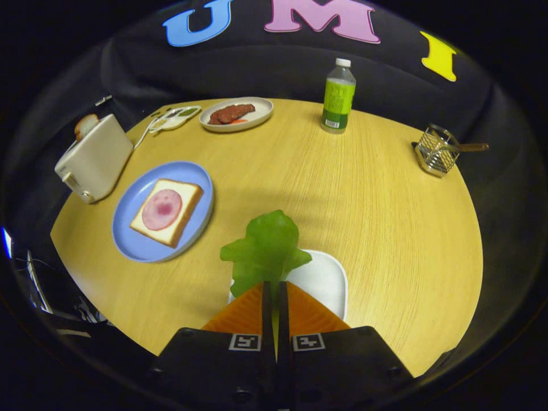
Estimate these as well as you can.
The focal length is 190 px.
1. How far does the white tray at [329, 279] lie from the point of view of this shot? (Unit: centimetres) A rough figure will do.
21
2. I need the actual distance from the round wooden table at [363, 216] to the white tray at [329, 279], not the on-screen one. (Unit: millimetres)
123
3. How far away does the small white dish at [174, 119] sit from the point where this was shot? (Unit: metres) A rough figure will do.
0.49
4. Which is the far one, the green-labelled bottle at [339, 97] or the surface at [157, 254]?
green-labelled bottle at [339, 97]
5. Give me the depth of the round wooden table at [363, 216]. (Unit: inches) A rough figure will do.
10
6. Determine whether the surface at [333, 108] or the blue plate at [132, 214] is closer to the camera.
blue plate at [132, 214]
